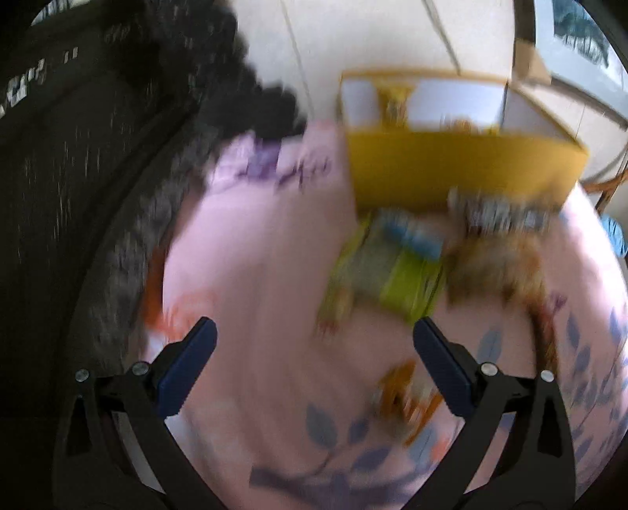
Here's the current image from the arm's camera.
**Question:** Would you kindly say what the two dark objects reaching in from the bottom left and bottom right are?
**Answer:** They are the fingers of a gripper.

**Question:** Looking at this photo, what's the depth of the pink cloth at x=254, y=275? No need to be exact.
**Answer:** 275 mm from the camera.

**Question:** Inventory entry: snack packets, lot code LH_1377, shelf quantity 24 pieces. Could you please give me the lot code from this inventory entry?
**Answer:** LH_1377

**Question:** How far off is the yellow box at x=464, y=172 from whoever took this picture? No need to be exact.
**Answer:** Maybe 199 mm.

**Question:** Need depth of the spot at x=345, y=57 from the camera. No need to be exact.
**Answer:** The spot at x=345, y=57 sits about 353 mm away.

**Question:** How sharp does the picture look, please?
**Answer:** Rather blurry and soft

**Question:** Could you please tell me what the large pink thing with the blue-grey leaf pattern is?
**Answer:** It is a cloth covering the table.

